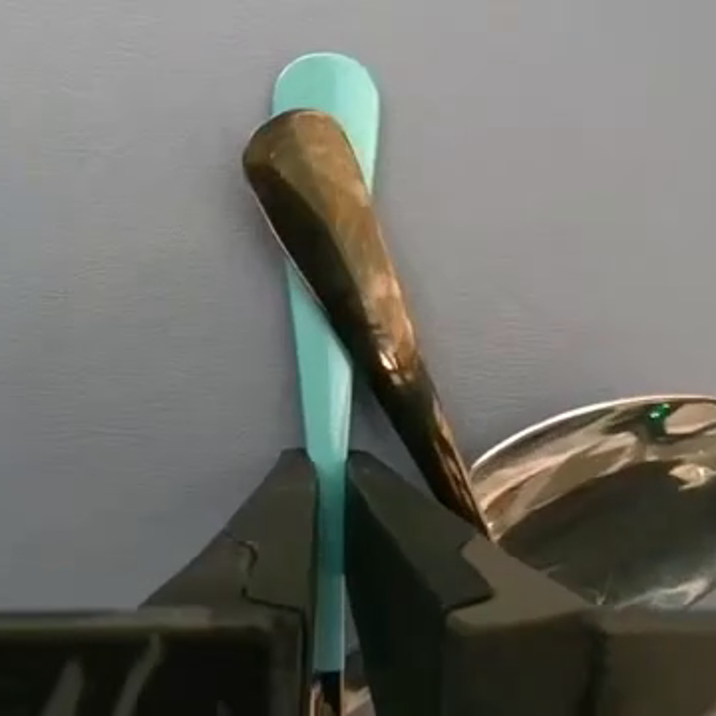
Prompt: The teal handle at (325,80): lateral and vertical shift needed to align the TCP? Tell me briefly.
Response: About 0.2 centimetres to the left and 6.3 centimetres up.

Prompt: Measured only along the gripper's pointing direction, how far away from the fingertips is the teal handle at (325,80)? Tell me briefly.
Response: Still 1.2 centimetres.

Prompt: How far are the gripper fingertips from the spoon at (633,496)? Tell me briefly.
Response: The gap is 4.8 centimetres.

